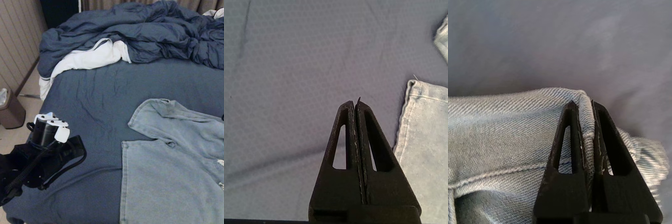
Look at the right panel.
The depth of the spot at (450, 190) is 14 centimetres.
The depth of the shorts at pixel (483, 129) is 14 centimetres.
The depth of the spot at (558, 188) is 8 centimetres.
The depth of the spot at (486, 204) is 14 centimetres.
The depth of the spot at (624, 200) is 7 centimetres.
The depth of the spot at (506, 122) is 14 centimetres.
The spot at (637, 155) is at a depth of 14 centimetres.
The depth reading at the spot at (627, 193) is 8 centimetres.
